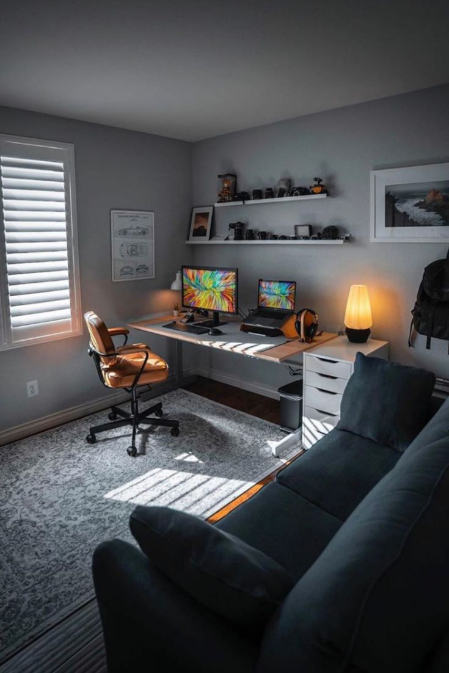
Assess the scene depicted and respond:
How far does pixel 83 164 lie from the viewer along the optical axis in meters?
3.62

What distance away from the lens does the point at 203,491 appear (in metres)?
2.76

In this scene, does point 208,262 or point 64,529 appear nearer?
point 64,529

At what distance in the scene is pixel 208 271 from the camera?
12.9ft

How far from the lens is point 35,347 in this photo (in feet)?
11.6

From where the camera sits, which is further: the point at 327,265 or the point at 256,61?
the point at 327,265

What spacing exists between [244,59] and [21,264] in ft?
6.68

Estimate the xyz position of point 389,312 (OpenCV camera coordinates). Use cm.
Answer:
(118, -17, 332)

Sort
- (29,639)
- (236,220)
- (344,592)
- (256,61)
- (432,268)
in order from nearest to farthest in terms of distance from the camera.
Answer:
(344,592) < (29,639) < (256,61) < (432,268) < (236,220)

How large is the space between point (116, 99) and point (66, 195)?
863 mm

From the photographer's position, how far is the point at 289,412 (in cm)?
345

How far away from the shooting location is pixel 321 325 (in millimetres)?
3738

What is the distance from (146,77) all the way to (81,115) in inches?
40.2

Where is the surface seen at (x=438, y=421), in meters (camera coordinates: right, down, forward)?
(0.81, 0.32, 1.76)

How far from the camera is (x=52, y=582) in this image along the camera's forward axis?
207cm

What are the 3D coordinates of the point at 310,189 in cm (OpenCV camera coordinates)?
(66, -113, 355)

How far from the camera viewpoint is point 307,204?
3.64m

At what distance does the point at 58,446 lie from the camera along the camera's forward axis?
11.0ft

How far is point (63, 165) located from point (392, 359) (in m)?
2.83

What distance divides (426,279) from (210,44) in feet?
6.04

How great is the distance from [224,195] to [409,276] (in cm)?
178

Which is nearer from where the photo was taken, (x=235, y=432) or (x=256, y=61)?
(x=256, y=61)

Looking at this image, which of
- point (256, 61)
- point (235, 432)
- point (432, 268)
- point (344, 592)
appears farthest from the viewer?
point (235, 432)
